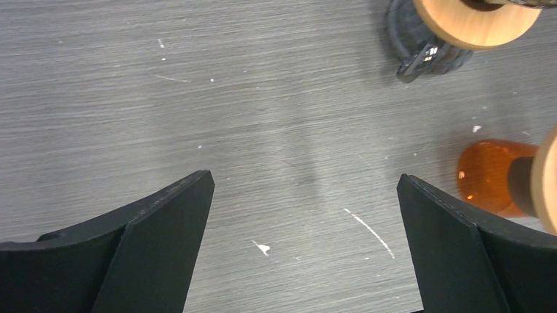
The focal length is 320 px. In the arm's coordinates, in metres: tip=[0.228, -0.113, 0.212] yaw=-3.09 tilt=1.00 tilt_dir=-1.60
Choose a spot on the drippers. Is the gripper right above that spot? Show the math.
Drippers: at (547, 178)
Going straight down, the gripper lands at: (283, 181)
Error right in the image ≈ 0.182 m
Error up in the image ≈ 0.002 m
Image right, in the arm's axes = (cos(yaw), sin(yaw)) = (cos(-3.09), sin(-3.09)) = (-0.999, -0.052)
Image up, in the arm's axes = (-sin(yaw), cos(yaw)) = (0.052, -0.999)
Move = error right × image right + error up × image up = 0.182 × (-0.999, -0.052) + 0.002 × (0.052, -0.999) = (-0.182, -0.011) m
New position = tip + move = (0.228, -0.113) + (-0.182, -0.011) = (0.046, -0.124) m
Distance to move = √((-0.182)² + (-0.011)²) = 0.182 m
Lined up (within 0.02 m)? 0.182 ≥ 0.02, so no
